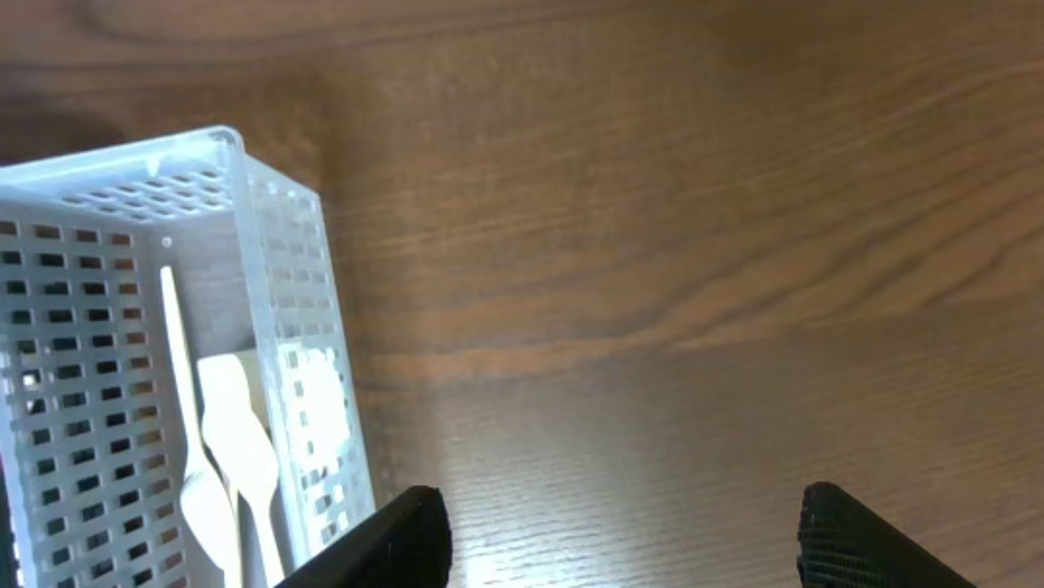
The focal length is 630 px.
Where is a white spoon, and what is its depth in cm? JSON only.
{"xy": [234, 432], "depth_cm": 33.5}
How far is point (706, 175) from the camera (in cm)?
34.7
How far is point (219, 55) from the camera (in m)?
0.35
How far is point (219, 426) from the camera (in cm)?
33.6
